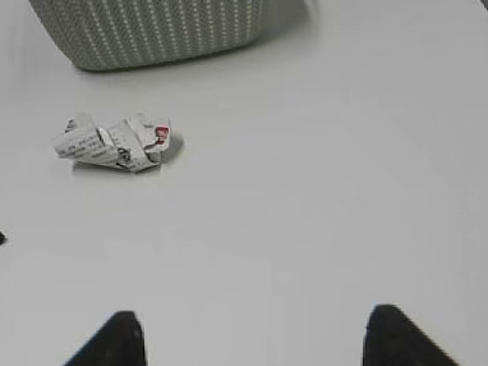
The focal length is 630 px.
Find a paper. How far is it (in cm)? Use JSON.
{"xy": [115, 142], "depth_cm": 43.3}
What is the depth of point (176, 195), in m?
0.427
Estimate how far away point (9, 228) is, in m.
0.422
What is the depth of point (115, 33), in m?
0.476
